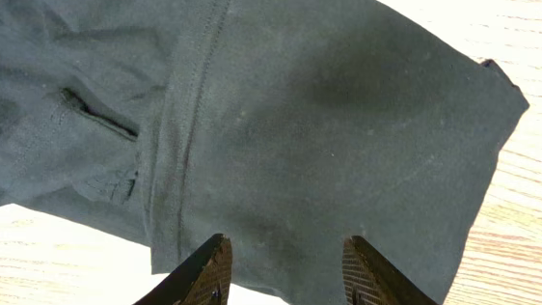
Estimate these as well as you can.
What's the approach distance from the fingertips to the dark fabric at (218, 98) (cm)? -> 11.8
Is my end effector aligned on the dark fabric at (218, 98) inside 2 centimeters? Write 1 for yes and 0 for no. -> 0
